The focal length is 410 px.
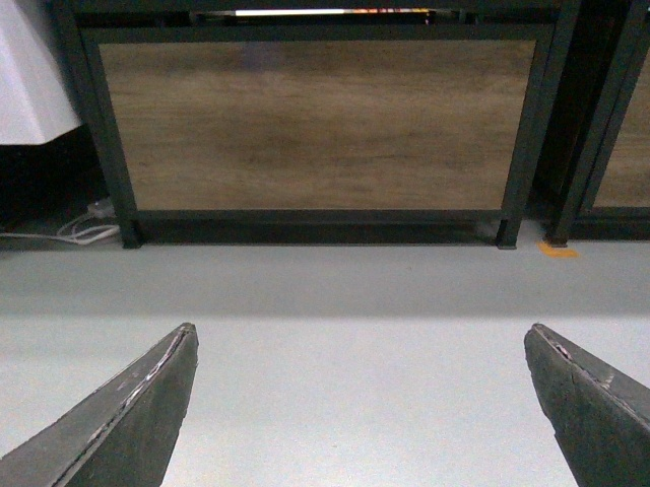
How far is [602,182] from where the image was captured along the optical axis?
104.8 cm

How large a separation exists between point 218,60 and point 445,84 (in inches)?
19.20

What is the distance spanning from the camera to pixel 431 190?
39.31 inches

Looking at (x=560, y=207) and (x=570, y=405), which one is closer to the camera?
(x=570, y=405)

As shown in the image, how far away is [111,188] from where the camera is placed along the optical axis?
40.46 inches

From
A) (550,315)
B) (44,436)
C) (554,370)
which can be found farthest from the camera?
(550,315)

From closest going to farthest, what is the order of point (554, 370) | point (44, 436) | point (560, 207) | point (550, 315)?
point (44, 436)
point (554, 370)
point (550, 315)
point (560, 207)

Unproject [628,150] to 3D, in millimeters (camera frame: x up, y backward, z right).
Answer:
(244, -1000, 757)

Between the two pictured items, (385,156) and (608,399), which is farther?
(385,156)

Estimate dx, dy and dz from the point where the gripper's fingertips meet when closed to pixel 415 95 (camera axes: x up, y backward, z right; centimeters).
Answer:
(35.6, -78.0, 19.0)

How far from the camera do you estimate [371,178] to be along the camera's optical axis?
98.3 centimetres

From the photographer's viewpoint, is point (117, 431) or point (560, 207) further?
point (560, 207)

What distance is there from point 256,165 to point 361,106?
281mm

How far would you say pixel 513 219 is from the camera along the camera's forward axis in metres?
1.057

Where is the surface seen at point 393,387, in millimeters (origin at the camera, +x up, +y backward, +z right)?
(-250, -726, 123)

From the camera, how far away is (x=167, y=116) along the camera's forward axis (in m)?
0.911

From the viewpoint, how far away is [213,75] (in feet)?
2.835

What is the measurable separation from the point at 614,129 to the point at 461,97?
414mm

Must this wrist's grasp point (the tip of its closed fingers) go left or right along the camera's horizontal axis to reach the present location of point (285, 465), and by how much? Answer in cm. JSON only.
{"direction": "left", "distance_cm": 6.7}

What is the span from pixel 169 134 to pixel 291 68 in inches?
12.76

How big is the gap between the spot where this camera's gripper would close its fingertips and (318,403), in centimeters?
64.6

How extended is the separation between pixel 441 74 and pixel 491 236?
1.736ft

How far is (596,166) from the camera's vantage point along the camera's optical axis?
3.362 ft

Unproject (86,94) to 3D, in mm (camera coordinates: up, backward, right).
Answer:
(348, -908, -540)

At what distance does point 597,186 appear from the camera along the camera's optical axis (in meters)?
1.053

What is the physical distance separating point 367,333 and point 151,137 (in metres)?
0.664

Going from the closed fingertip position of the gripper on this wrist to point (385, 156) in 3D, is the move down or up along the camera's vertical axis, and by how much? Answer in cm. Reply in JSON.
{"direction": "up", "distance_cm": 23.8}
